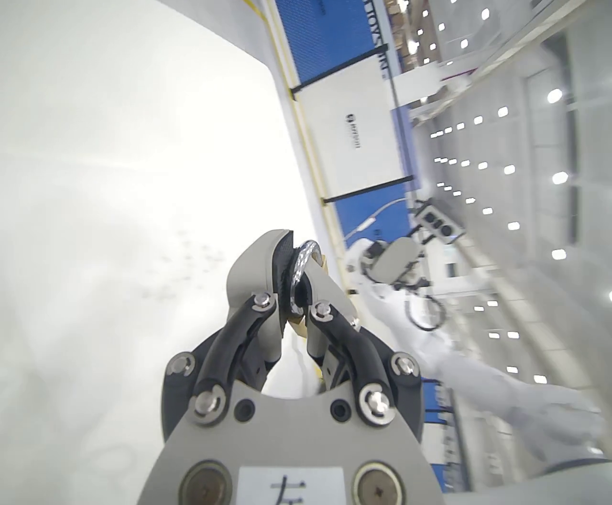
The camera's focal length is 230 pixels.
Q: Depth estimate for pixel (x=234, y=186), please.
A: 0.371m
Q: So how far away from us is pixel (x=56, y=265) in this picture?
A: 0.158m
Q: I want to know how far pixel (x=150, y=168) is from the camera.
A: 0.240m
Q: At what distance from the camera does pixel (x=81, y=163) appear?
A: 0.180m
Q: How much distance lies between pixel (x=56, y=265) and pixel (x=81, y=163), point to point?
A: 0.087m
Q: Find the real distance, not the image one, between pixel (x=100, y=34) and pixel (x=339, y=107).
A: 2.936m
